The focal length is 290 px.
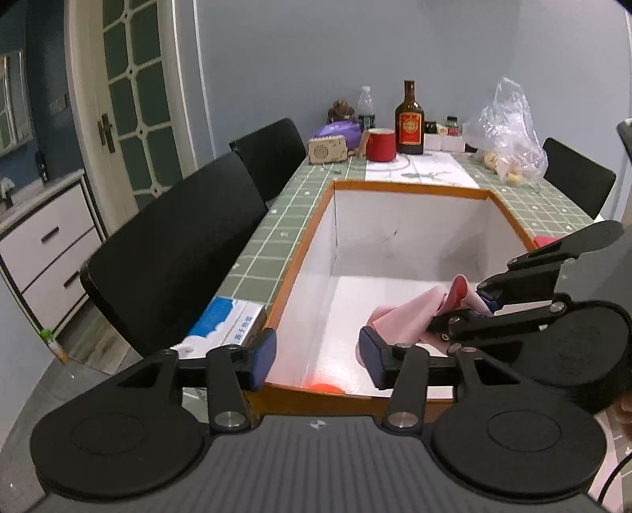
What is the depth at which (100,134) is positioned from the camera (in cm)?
124.4

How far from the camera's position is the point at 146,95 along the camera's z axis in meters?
1.12

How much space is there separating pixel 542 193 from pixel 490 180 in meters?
0.16

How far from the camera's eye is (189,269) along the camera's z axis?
1.230 feet

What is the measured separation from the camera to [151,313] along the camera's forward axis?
28.1 cm

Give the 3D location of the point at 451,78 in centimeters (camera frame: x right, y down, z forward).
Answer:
(48.8, -67.4, 84.7)

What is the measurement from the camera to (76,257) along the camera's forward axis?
126.7 centimetres

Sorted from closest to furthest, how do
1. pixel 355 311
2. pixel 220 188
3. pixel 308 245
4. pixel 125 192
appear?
pixel 308 245
pixel 355 311
pixel 220 188
pixel 125 192

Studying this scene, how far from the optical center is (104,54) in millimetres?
981

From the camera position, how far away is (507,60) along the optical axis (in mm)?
746

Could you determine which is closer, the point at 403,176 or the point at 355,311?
the point at 355,311

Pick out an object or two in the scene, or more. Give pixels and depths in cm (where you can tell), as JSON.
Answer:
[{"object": "cloth", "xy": [407, 315]}, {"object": "ball", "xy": [322, 387]}, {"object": "blue-white pack", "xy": [224, 320], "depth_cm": 18.4}, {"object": "green tiled table", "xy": [276, 233], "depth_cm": 49.6}, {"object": "red mug", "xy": [380, 144], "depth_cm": 78.1}]

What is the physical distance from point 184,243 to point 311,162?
0.53 meters

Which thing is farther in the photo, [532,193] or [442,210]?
[532,193]

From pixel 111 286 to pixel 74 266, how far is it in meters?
1.55

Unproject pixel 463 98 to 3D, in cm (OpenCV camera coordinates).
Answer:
(54.1, -61.0, 88.2)

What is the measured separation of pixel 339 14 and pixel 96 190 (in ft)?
5.08

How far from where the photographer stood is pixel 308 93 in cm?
97.1
